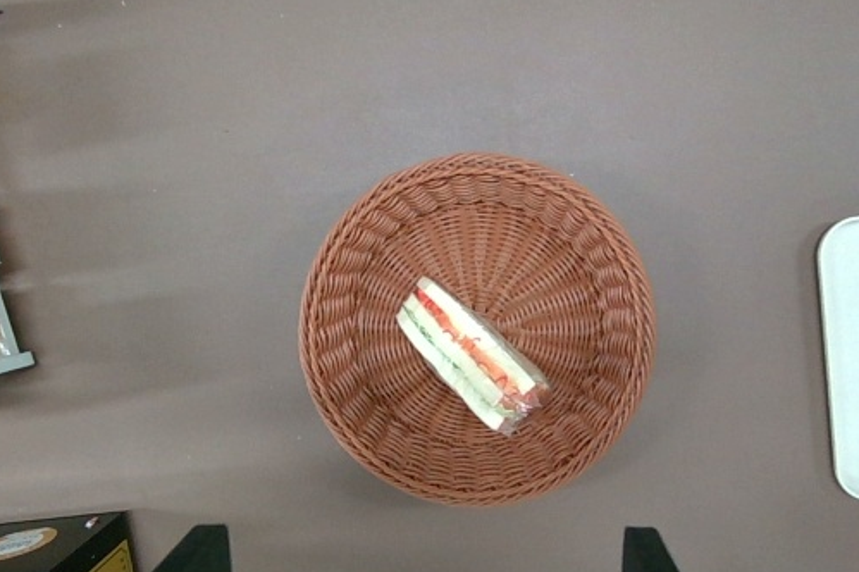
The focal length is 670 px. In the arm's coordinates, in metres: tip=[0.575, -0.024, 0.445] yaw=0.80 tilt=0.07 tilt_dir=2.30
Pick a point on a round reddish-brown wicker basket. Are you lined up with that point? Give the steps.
Round reddish-brown wicker basket: at (505, 231)
Where the gripper would land: (461, 346)
Error right in the picture ≈ 0.038 m
Error up in the picture ≈ 0.090 m
Picture right, in the arm's axes = (cos(yaw), sin(yaw)) = (cos(0.80), sin(0.80)) = (0.697, 0.717)
Picture up, in the arm's axes = (-sin(yaw), cos(yaw)) = (-0.717, 0.697)
Move = error right × picture right + error up × picture up = 0.038 × (0.697, 0.717) + 0.090 × (-0.717, 0.697) = (-0.038, 0.090) m
New position = tip + move = (0.575, -0.024) + (-0.038, 0.090) = (0.537, 0.066) m
Length of the move = √((-0.038)² + 0.090²) = 0.098 m
Lined up (within 0.02 m)? 0.098 ≥ 0.02, so no
